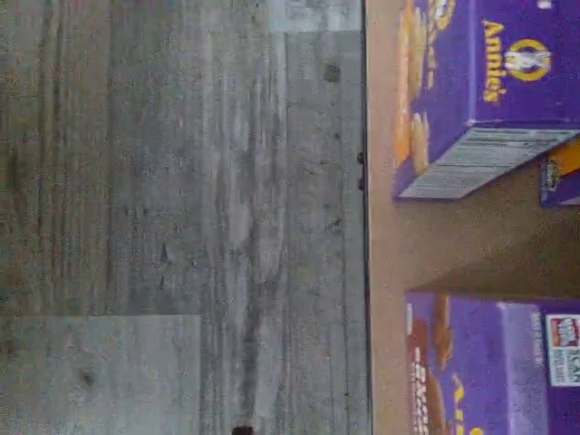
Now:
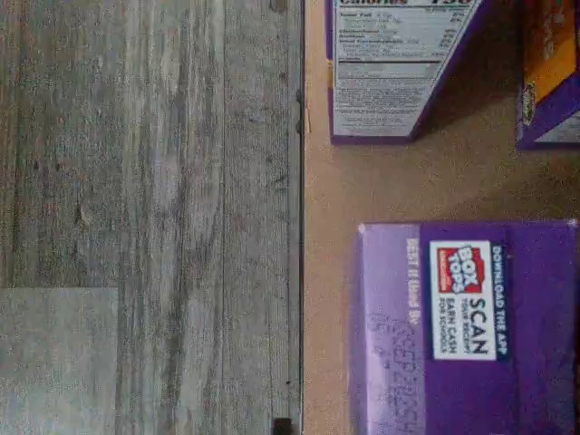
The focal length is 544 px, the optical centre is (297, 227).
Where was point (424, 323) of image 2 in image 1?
[544, 365]
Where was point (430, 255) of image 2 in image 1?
[546, 323]
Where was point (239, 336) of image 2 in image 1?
[304, 356]
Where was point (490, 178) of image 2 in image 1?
[520, 229]
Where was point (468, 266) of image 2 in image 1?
[570, 330]
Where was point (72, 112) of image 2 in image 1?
[157, 165]
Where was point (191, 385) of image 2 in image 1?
[264, 398]
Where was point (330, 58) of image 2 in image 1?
[431, 163]
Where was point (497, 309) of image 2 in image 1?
out of view
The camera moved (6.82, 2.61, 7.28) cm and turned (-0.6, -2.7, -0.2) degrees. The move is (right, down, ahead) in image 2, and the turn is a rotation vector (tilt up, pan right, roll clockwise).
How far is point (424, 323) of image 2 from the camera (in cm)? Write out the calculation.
Match in image 1: (544, 365)
Lens distortion: small
Without the rotation = (544, 365) rotated by (0.6, 2.7, 0.2) degrees = (574, 363)
Disparity in x = 574 - 424 = 150 px
Pixels from centre = 574 - 297 = 277 px
Depth = (focal length · move right - pixels from centre · move ahead) / disparity = (544 · 6.82 - 277 · 7.28) / 150 = (3710.08 - 2016.56) / 150 = 1693.52 / 150 = 11.3 cm
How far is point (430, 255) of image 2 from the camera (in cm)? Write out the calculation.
Match in image 1: (546, 323)
Lens distortion: small
Without the rotation = (546, 323) rotated by (0.6, 2.7, 0.2) degrees = (577, 320)
Disparity in x = 577 - 430 = 147 px
Pixels from centre = 577 - 297 = 280 px
Depth = (focal length · move right - pixels from centre · move ahead) / disparity = (544 · 6.82 - 280 · 7.28) / 147 = (3710.08 - 2038.4) / 147 = 1671.68 / 147 = 11.4 cm
